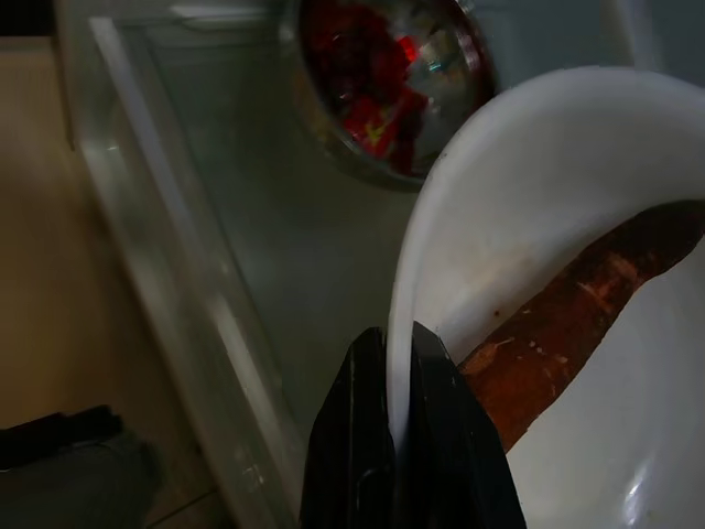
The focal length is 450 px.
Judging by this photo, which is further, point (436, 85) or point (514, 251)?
point (436, 85)

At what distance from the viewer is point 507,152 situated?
108 mm

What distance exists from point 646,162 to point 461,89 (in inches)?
10.00

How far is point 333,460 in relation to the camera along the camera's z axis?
6.7cm

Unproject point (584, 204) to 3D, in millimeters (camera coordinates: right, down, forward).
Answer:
(72, -17, 139)

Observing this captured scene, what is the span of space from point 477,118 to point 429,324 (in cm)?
5.4

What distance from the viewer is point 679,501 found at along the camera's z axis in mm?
144

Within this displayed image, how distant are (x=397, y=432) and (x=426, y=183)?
0.05 meters

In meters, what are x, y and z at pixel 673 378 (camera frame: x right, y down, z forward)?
(0.109, 0.040, 0.151)

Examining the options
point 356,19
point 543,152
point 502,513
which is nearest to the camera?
point 502,513

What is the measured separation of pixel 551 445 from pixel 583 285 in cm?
5.4

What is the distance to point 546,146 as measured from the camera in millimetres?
117

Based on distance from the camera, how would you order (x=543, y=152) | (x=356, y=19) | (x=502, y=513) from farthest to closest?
1. (x=356, y=19)
2. (x=543, y=152)
3. (x=502, y=513)

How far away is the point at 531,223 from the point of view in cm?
13.6

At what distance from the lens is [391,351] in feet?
0.25

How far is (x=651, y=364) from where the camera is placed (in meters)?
0.15

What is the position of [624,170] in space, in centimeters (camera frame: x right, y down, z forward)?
(8.1, -2.7, 13.3)

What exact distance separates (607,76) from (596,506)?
12.8 centimetres

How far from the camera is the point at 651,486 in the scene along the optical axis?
145 mm

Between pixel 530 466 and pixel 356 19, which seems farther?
pixel 356 19

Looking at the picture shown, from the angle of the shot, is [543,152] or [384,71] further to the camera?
[384,71]

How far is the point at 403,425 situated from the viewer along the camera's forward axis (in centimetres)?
7.8

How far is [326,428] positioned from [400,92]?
0.33 meters
